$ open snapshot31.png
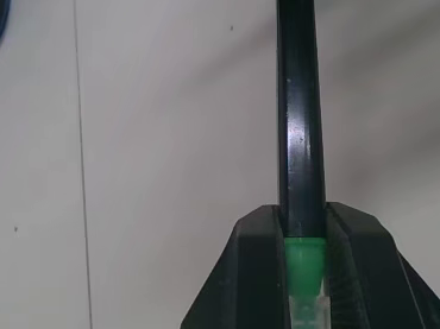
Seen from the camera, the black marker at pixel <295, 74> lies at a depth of 4 in.
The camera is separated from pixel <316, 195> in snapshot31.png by 4 in.
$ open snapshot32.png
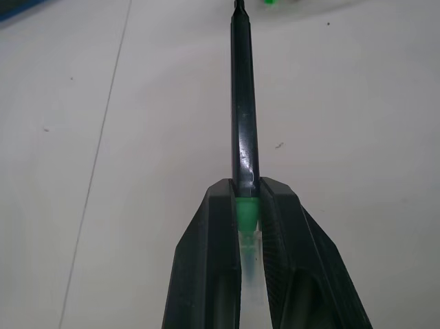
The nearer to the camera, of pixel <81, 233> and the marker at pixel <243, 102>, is the marker at pixel <243, 102>.
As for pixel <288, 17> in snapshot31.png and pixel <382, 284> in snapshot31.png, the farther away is pixel <288, 17> in snapshot31.png.
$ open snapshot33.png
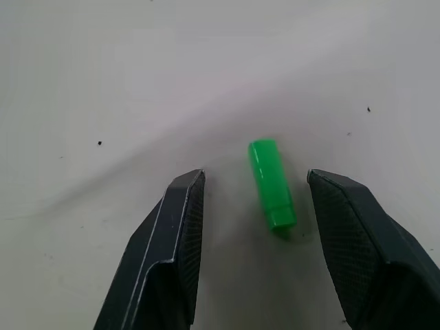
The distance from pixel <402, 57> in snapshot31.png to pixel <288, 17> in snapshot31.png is 3 in.
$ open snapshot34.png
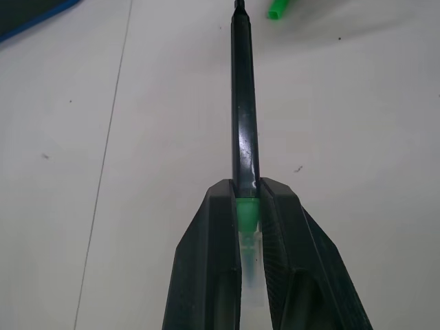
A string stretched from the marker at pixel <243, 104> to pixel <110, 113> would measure 9 in.
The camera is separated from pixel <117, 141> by 10 in.
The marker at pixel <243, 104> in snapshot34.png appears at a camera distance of 4 in.
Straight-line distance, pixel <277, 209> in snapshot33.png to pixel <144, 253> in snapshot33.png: 2 in.
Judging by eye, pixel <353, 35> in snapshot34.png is 8 in from the camera.
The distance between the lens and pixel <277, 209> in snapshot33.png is 4 in.
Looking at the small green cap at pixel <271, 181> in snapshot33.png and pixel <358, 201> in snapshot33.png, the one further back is the small green cap at pixel <271, 181> in snapshot33.png.
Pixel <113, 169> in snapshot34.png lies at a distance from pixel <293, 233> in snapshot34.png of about 9 in.
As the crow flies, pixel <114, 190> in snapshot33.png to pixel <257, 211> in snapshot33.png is 2 in.
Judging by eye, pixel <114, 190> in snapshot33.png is 4 in from the camera.
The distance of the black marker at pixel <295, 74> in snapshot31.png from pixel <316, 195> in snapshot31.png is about 1 in.
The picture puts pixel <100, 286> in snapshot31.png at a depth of 10 in.
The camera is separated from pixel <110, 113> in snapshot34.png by 12 in.
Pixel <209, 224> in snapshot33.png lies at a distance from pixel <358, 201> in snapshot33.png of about 2 in.
